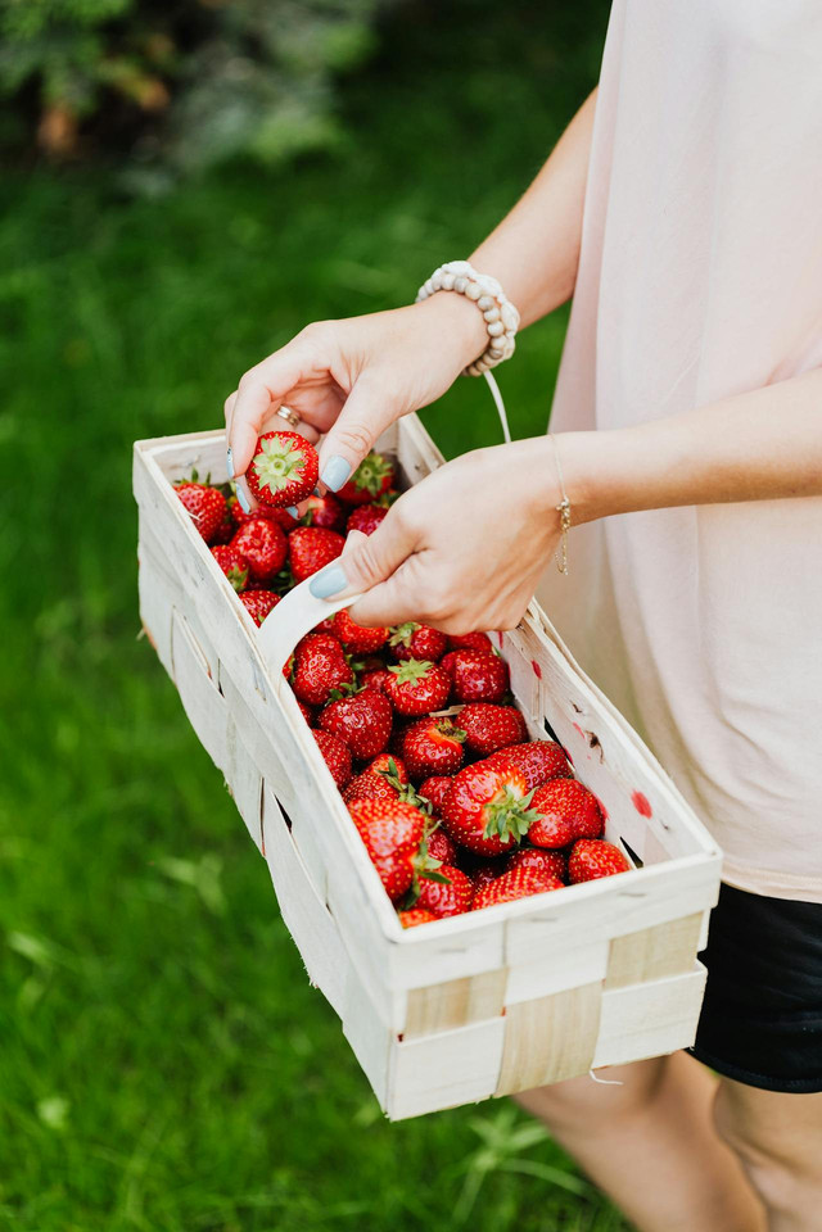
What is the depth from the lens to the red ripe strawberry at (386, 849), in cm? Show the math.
Opposite edges: (359, 800), (403, 898)
Physical size across the line of sight ≈ 4.6 cm
Apparent size = sqrt((403 - 359)^2 + (898 - 800)^2) = 107 px
Focal length ≈ 2940 px
Distance = focal length * physical size / apparent size = 2940 * 4.6 / 107 = 126.4 cm
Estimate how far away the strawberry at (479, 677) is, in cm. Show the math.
Opposite edges: (441, 667), (507, 667)
Physical size across the line of sight ≈ 3.1 cm
Apparent size = 507 - 441 = 66 px
Distance = focal length * physical size / apparent size = 2940 * 3.1 / 66 = 138.1 cm
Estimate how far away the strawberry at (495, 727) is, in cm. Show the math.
Opposite edges: (455, 725), (526, 725)
Physical size across the line of sight ≈ 3.3 cm
Apparent size = 526 - 455 = 71 px
Distance = focal length * physical size / apparent size = 2940 * 3.3 / 71 = 136.6 cm
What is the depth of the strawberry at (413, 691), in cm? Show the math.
Opposite edges: (384, 687), (451, 687)
Physical size across the line of sight ≈ 3.2 cm
Apparent size = 451 - 384 = 67 px
Distance = focal length * physical size / apparent size = 2940 * 3.2 / 67 = 140.4 cm
